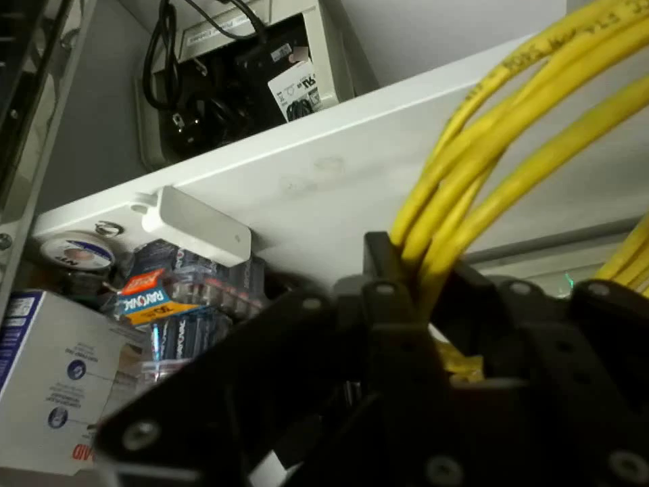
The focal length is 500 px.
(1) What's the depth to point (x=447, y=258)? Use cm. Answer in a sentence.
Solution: The z-distance from the camera to point (x=447, y=258) is 14.0 cm.
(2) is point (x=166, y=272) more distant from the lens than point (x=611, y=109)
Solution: yes
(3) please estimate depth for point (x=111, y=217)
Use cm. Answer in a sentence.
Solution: The z-distance from the camera to point (x=111, y=217) is 32.8 cm.
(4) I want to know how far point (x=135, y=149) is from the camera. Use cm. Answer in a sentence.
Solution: In camera coordinates, point (x=135, y=149) has a depth of 52.1 cm.
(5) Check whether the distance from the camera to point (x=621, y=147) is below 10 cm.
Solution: no
